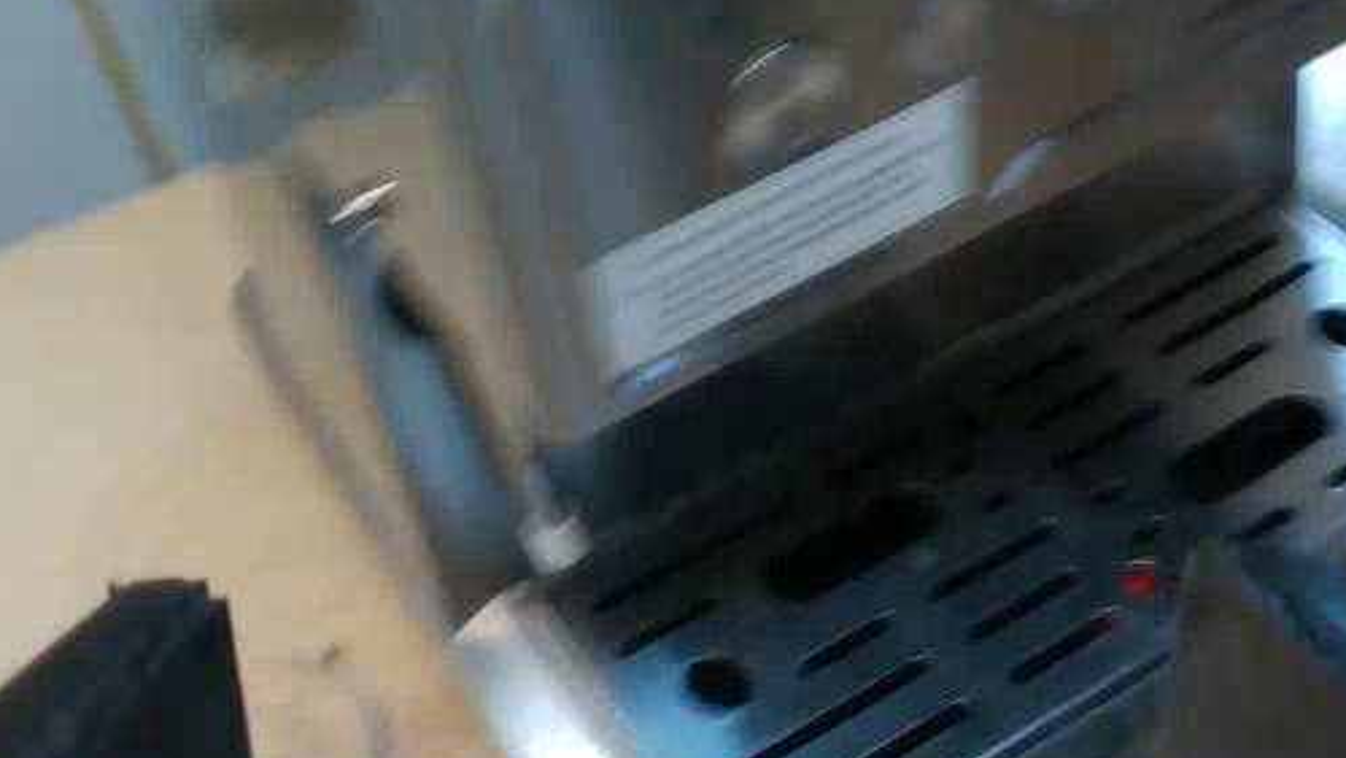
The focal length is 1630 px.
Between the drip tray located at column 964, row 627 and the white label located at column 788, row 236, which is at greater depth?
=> The drip tray
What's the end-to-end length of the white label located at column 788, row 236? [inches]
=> Roughly 2.9 inches
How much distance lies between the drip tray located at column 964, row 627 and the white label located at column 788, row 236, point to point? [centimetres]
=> Roughly 20.2 centimetres
